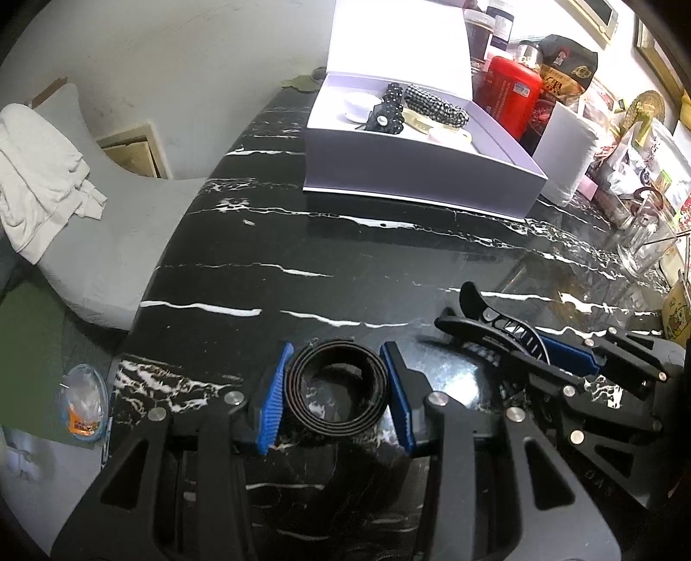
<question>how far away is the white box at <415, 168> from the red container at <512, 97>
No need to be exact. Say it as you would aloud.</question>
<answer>Thirty-two centimetres.</answer>
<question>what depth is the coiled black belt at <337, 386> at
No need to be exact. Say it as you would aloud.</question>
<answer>Thirteen centimetres.</answer>
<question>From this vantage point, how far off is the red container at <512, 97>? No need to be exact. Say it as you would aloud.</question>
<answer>Twenty-nine centimetres.</answer>
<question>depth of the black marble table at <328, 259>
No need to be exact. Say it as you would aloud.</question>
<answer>Seventeen centimetres.</answer>
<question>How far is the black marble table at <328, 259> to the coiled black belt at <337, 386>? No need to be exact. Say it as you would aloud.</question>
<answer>Eight centimetres.</answer>
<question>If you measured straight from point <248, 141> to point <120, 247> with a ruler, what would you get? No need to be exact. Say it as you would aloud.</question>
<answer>Forty-nine centimetres.</answer>
